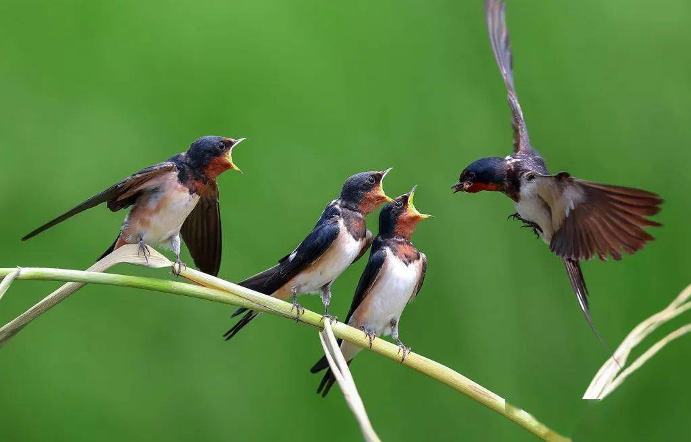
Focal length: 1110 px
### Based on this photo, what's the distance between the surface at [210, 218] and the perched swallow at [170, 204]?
Approximately 1.5 inches.

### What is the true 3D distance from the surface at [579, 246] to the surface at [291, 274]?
Approximately 7.4 inches.

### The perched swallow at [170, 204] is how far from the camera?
Approximately 26.4 inches.

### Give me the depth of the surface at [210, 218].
Approximately 27.7 inches.

